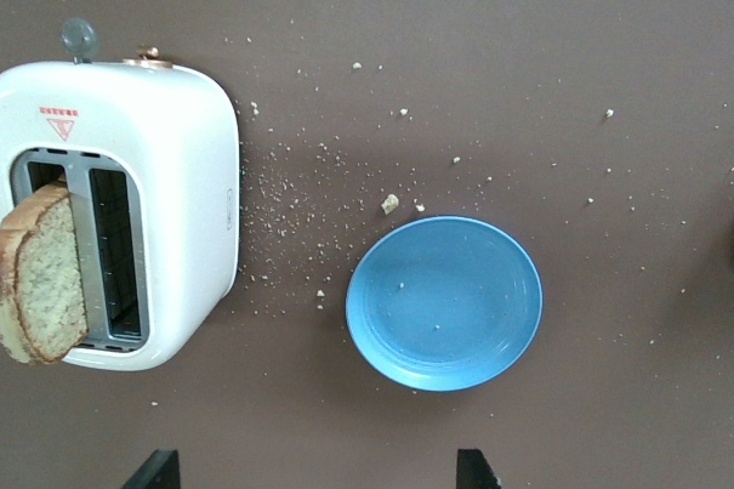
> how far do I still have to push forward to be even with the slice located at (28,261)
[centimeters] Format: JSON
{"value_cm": 11.8}
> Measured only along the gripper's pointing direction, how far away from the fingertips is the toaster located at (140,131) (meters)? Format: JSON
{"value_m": 0.141}
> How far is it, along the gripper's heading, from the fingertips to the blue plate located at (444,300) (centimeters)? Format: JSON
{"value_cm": 33.1}
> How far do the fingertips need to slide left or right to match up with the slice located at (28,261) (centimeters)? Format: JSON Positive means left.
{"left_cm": 18.1}
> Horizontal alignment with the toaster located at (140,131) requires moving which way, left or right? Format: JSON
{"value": "left"}
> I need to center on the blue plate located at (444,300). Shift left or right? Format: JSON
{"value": "right"}
